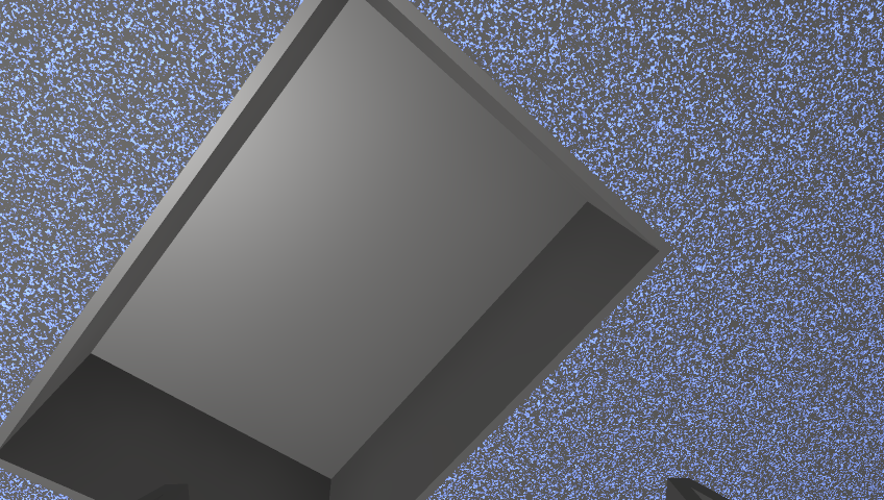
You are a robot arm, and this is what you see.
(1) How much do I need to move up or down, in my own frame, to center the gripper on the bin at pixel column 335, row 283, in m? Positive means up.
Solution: +0.009
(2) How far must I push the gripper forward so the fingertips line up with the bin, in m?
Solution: 0.143
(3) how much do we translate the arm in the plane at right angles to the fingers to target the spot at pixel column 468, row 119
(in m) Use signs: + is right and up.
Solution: +0.017, +0.084
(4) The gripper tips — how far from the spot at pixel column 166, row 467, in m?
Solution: 0.168
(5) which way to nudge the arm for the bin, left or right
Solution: left
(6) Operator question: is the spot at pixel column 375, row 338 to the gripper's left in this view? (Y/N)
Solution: Y
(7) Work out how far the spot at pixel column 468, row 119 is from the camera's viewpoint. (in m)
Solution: 0.225
